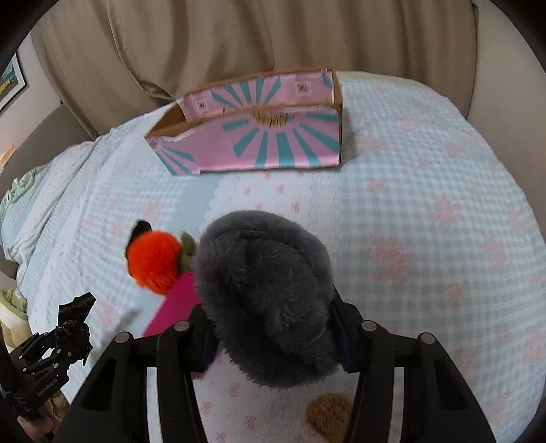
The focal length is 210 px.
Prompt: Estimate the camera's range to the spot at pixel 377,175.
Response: 25.1 centimeters

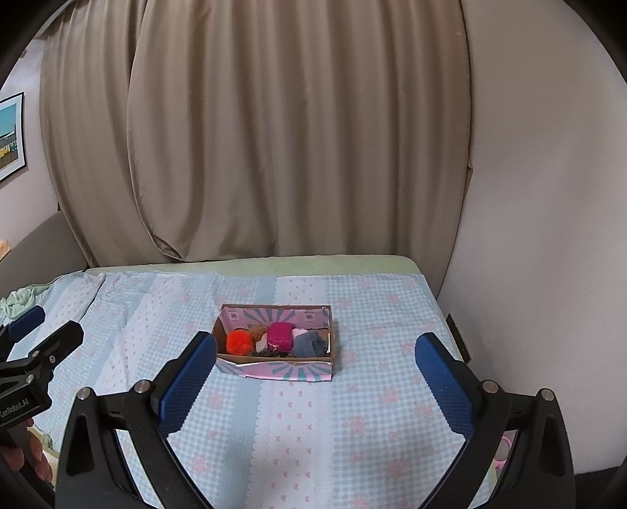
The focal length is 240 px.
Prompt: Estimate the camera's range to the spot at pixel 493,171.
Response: 57.2 centimeters

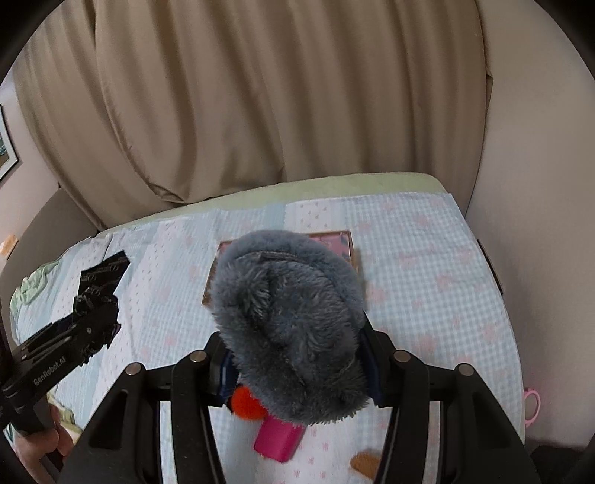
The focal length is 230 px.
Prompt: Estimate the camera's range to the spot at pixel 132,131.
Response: 59.8 centimeters

